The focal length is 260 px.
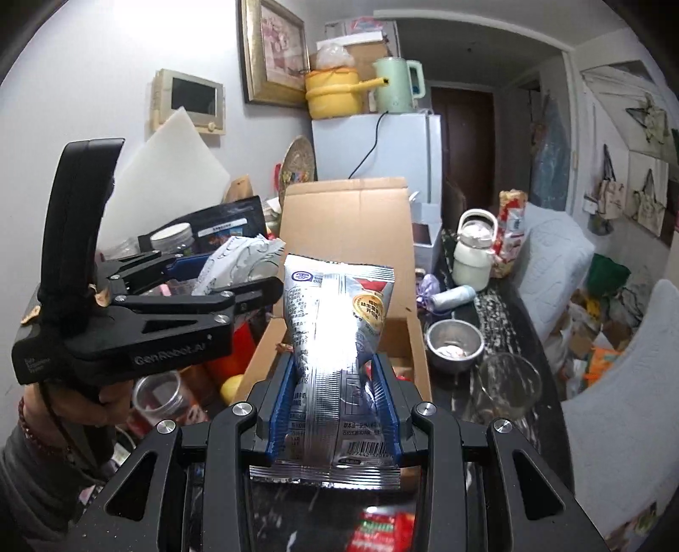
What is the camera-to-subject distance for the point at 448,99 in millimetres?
2670

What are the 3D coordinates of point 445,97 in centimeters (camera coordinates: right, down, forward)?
(154.8, -268.0, 266.6)

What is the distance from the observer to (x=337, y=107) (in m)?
0.824

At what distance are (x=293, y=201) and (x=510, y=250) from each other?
558 millimetres

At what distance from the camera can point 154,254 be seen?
0.174 meters

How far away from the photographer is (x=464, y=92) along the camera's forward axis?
2.517 meters

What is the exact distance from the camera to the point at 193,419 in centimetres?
28.9

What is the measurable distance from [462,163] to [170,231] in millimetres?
3854

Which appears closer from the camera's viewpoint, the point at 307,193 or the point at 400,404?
the point at 400,404

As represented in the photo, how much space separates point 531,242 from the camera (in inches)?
23.87

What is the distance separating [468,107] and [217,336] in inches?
159.89

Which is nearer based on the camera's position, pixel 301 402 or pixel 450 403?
pixel 301 402

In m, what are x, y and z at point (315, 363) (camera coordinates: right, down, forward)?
(-0.008, 0.030, 0.103)

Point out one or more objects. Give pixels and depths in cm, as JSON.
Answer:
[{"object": "open cardboard box", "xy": [348, 221], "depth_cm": 43.5}]

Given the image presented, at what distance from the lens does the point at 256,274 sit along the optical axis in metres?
0.169

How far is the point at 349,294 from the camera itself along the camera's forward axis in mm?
127

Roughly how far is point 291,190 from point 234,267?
0.353 metres

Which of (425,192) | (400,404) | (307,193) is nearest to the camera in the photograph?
(400,404)
